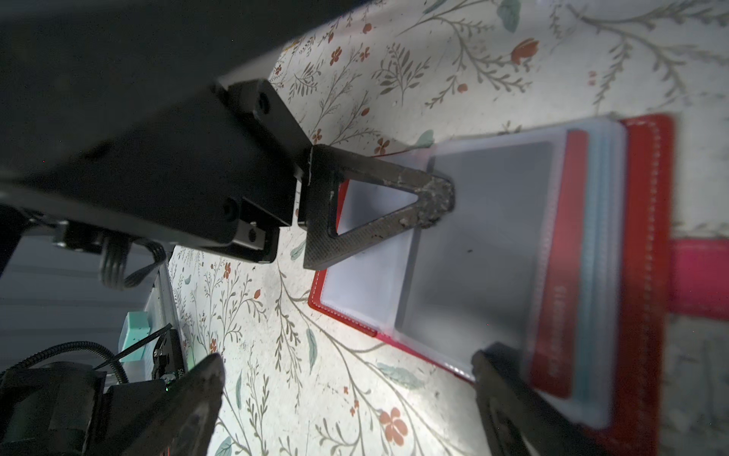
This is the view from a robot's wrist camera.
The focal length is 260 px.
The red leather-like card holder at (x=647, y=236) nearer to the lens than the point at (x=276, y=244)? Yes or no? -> Yes.
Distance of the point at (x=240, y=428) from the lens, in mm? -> 212 mm from the camera.
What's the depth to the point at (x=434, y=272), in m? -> Maybe 0.128 m.
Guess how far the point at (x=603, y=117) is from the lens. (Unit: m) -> Estimated at 0.100 m.
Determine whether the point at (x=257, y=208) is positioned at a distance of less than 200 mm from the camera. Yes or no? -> Yes.
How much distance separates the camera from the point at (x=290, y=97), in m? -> It's 0.296 m away.
